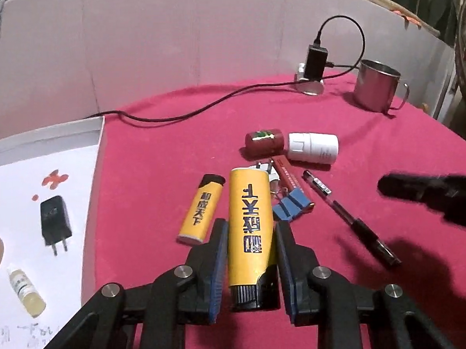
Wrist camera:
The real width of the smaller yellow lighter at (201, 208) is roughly 2.3 centimetres.
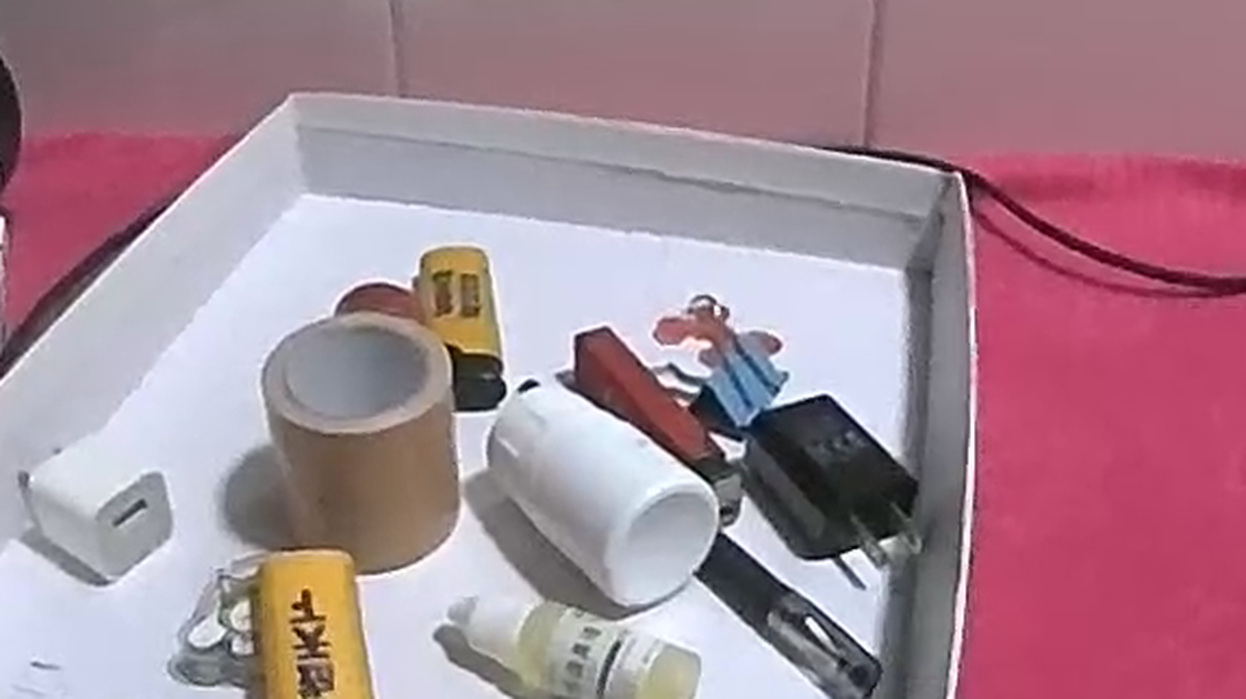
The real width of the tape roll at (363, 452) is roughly 4.3 centimetres.
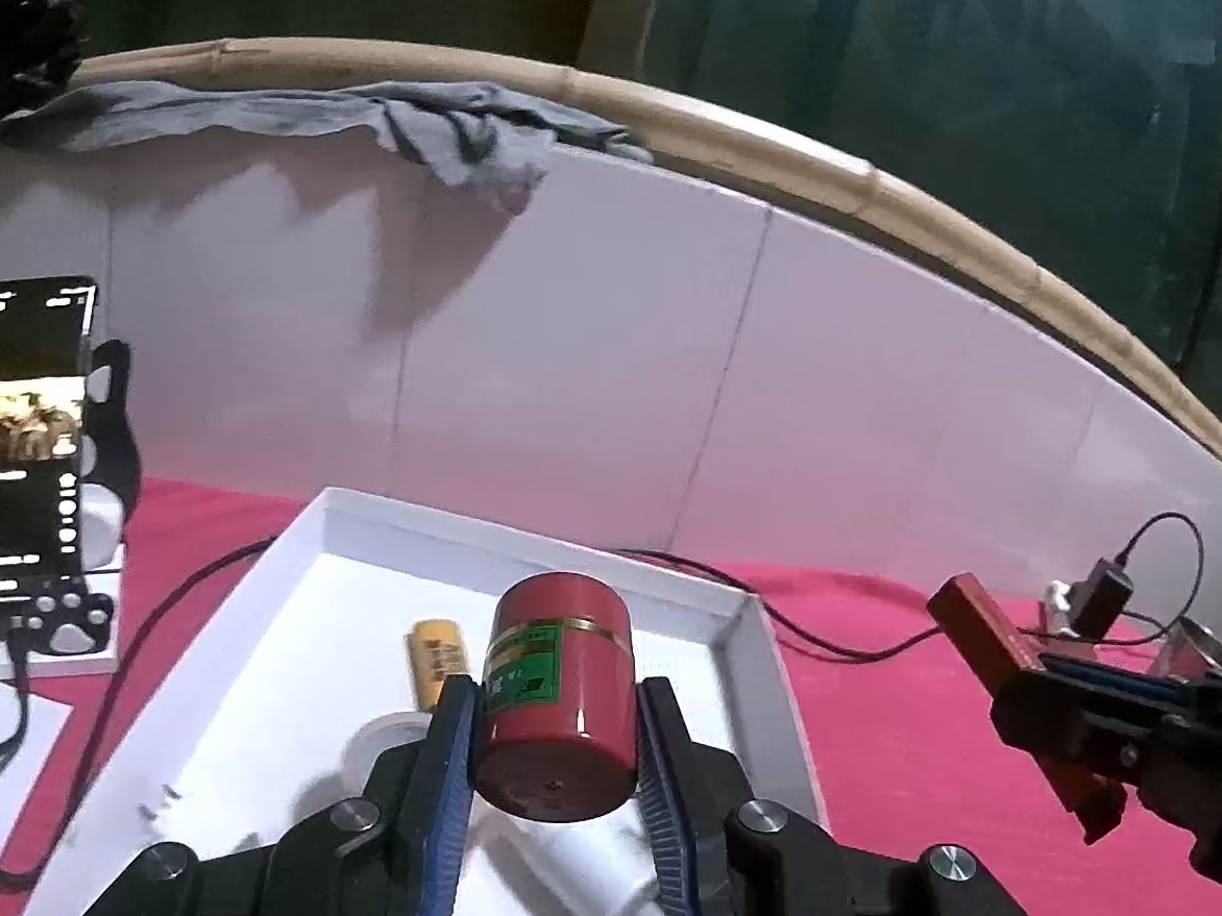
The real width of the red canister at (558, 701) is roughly 2.6 centimetres.
